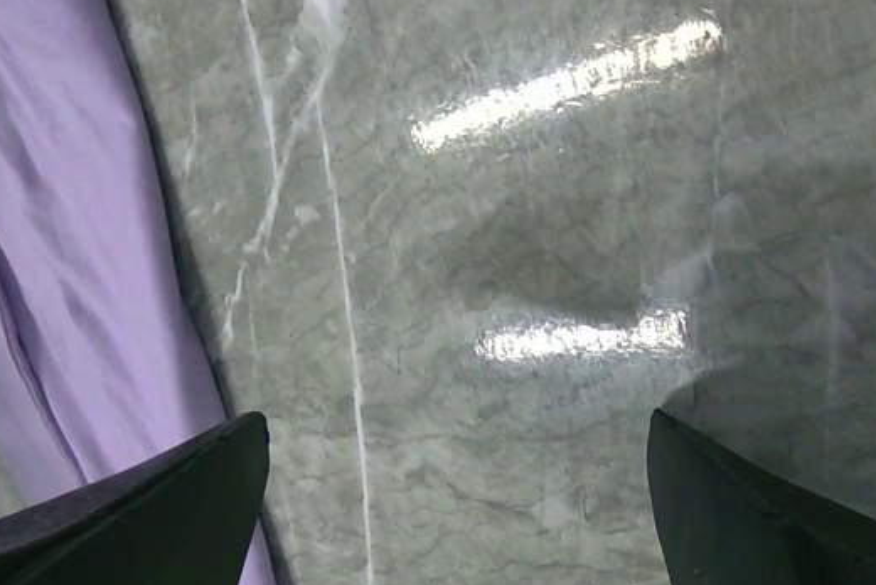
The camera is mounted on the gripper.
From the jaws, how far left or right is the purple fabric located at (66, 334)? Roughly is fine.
left 7 inches
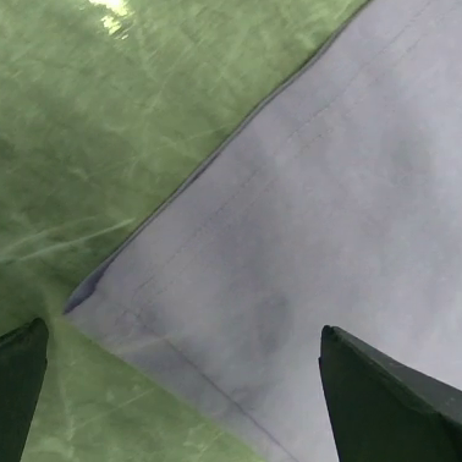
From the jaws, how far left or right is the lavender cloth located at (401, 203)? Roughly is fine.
right 3 inches
